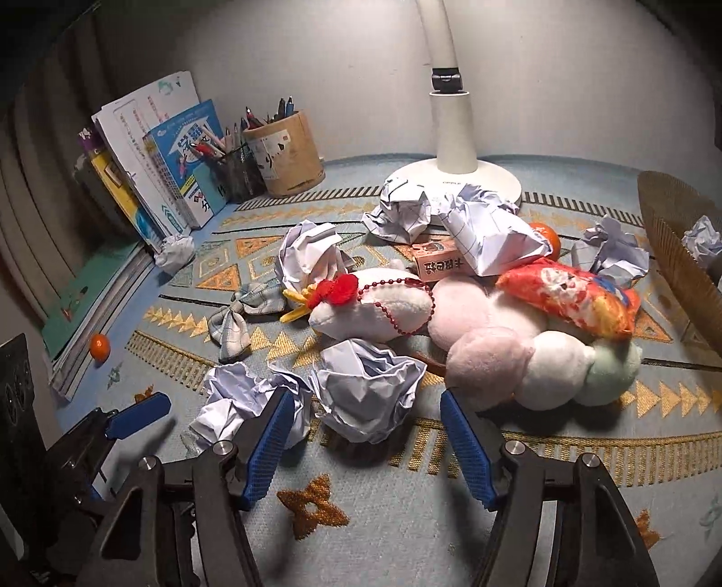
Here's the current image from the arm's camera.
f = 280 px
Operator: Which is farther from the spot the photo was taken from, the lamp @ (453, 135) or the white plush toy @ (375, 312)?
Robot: The lamp
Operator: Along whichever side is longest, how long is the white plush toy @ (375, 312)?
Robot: 6 cm
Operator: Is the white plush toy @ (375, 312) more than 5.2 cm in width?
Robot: Nope
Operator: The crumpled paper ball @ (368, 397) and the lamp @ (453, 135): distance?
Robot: 29 cm
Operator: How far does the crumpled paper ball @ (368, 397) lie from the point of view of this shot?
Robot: 11 cm
